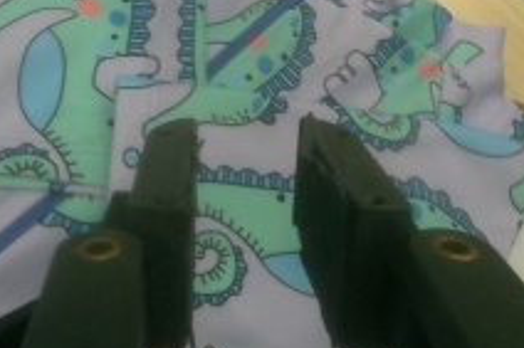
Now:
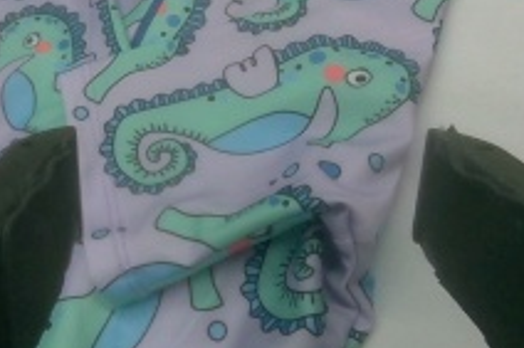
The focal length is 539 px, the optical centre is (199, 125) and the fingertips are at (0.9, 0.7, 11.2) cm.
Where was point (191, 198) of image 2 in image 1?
[234, 341]
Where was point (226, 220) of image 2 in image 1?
out of view
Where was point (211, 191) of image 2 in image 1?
[257, 338]
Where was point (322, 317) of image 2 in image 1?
out of view
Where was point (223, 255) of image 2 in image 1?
out of view
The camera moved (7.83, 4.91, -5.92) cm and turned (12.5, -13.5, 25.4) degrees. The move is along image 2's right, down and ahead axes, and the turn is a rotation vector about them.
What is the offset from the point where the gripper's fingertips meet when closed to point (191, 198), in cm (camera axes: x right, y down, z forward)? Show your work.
In image 1: (234, 341)
Lens distortion: small
Without the rotation = (234, 341) rotated by (-12.5, 13.5, -25.4) degrees = (513, 435)
Shift in x = 513 - 191 = 322 px
Pixels from centre = 513 - 199 = 314 px
Depth = (focal length * move right - pixels from centre * move ahead) / shift = (539 * 7.83 - 314 * (-5.92)) / 322 = (4220.37 - (-1858.88)) / 322 = 6079.25 / 322 = 18.9 cm
Right of the camera = (x - centre x) * depth / focal length = (191 - 199) * 18.9 / 539 = -0.3 cm
Down from the camera = (y - centre y) * depth / focal length = (198 - 125) * 18.9 / 539 = 2.6 cm
Offset = (right, down, depth) - fingertips = (-0.3, 2.6, 18.9) - (0.9, 0.7, 11.2) = (-1.2, 1.9, 7.7) cm
Between the fingers? no
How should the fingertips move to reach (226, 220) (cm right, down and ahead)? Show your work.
In image 1: out of view, so can't triangulate
Estimated depth ≈ 17.0 cm
Right of the camera = (x - centre x) * depth / focal length = (226 - 199) * 17.0 / 539 = 0.9 cm
Down from the camera = (y - centre y) * depth / focal length = (220 - 125) * 17.0 / 539 = 3.0 cm
Offset = (right, down, depth) - fingertips = (0.9, 3.0, 17.0) - (0.9, 0.7, 11.2) = (0.0, 2.3, 5.8) cm
Between the fingers? no
